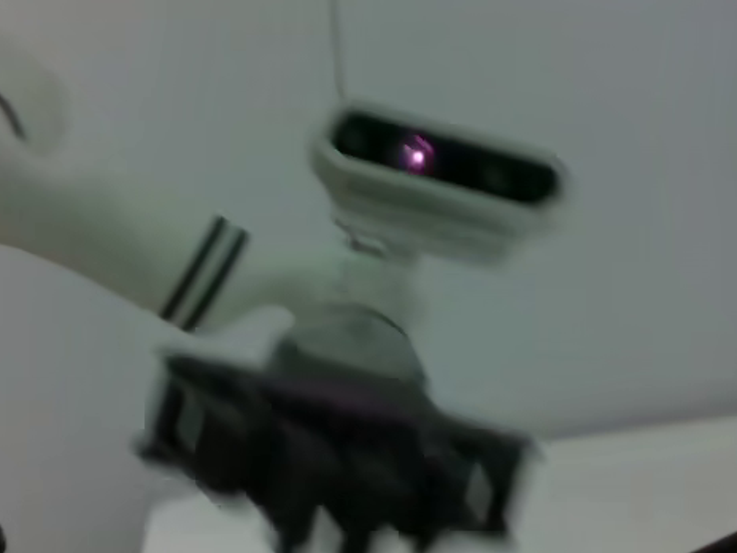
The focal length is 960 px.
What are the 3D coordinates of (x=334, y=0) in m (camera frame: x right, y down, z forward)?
(-0.027, -0.214, 0.757)

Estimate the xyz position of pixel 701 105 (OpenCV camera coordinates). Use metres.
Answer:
(0.281, -0.144, 0.826)

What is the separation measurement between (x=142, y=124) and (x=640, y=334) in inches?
18.32

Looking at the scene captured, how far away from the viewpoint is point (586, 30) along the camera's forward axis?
796 millimetres

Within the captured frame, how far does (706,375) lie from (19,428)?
1.955 feet

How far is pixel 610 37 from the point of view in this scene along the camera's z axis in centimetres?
80.0

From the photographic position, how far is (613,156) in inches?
32.44

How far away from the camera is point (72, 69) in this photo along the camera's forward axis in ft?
2.410

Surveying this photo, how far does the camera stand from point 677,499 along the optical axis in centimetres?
68.1

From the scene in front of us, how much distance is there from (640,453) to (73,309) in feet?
1.525

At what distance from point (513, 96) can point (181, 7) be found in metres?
0.274

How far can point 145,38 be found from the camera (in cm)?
73.9

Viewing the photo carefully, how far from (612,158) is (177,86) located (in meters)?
0.366

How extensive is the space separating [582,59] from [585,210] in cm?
12.5

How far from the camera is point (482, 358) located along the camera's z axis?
84.2cm

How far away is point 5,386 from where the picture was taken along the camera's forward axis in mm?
761

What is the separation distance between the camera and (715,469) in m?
0.732

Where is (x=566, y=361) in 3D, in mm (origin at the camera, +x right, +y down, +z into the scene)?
(176, 76, 857)
